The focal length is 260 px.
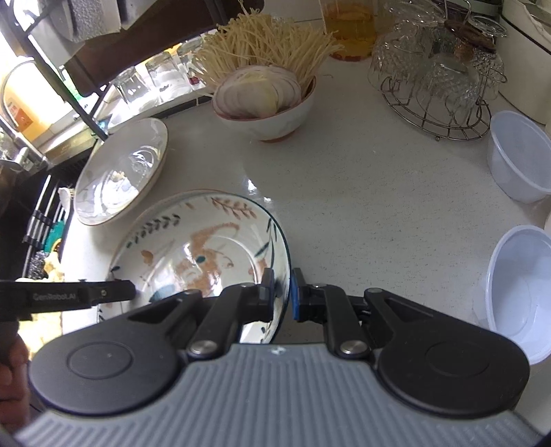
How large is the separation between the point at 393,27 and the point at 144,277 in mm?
361

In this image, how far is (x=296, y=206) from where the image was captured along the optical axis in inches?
9.92

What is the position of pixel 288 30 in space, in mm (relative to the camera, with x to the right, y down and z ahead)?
(10, -211, 241)

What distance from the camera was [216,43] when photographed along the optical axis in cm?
23.8

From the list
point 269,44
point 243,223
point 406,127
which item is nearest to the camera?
point 243,223

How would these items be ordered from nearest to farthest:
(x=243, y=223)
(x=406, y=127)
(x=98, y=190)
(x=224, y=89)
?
(x=243, y=223)
(x=224, y=89)
(x=406, y=127)
(x=98, y=190)

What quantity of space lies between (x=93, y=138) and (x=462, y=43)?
2.112 feet

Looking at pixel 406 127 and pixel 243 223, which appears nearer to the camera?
pixel 243 223

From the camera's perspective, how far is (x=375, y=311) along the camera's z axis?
0.250 feet

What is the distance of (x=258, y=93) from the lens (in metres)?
0.214

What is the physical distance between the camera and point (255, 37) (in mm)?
235

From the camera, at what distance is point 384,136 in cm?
27.1

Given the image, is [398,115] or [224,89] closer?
[224,89]

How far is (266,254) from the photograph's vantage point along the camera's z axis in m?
0.170

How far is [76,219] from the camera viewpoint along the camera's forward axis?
0.324 m

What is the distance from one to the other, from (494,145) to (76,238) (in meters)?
0.567

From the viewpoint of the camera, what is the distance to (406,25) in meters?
0.189

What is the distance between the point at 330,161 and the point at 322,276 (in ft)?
0.409

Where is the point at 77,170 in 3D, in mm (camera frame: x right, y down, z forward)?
(-484, -100, 461)

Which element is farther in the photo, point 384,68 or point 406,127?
point 406,127

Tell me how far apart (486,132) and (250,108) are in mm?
296

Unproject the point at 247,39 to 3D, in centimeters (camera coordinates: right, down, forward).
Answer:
(-3.6, -18.9, 23.1)

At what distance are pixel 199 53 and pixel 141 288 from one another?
10.22 inches
